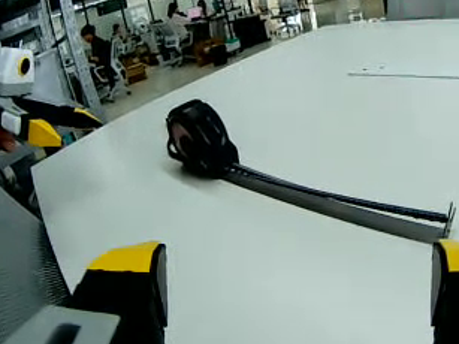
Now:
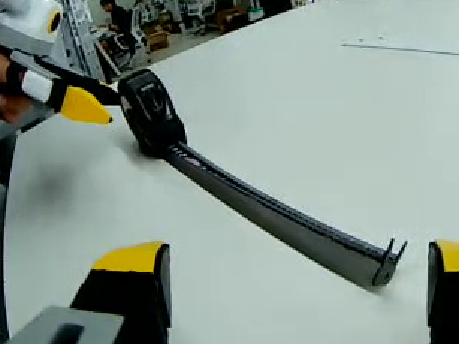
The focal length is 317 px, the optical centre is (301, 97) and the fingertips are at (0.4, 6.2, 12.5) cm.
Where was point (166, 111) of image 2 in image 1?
[222, 137]
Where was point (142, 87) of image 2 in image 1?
[201, 116]
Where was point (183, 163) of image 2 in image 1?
[248, 182]
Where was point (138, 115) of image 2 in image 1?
[193, 142]
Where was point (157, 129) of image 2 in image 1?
[213, 153]
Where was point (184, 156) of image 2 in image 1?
[246, 175]
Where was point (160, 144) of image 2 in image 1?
[215, 166]
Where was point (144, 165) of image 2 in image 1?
[197, 184]
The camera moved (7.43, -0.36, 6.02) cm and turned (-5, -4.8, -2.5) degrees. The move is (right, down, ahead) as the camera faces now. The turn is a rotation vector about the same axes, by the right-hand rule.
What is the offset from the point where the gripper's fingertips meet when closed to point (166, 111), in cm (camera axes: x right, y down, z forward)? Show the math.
Same point in image 1: (222, 137)
Lens distortion: too large to triangulate
Depth ≈ 30.4 cm
Right of the camera ≈ -13.8 cm
Down from the camera ≈ 1.5 cm
Offset = (right, down, depth) - fingertips = (-13.8, 1.5, 30.4) - (0.4, 6.2, 12.5) = (-14.2, -4.7, 17.9) cm
Is that point where the fingertips would close? no
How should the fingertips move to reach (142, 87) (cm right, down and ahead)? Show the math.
Same point in image 1: (201, 116)
Lens distortion: too large to triangulate
Depth ≈ 29.7 cm
Right of the camera ≈ -16.3 cm
Down from the camera ≈ -1.0 cm
Offset = (right, down, depth) - fingertips = (-16.3, -1.0, 29.7) - (0.4, 6.2, 12.5) = (-16.7, -7.2, 17.2) cm
Is that point where the fingertips would close? no
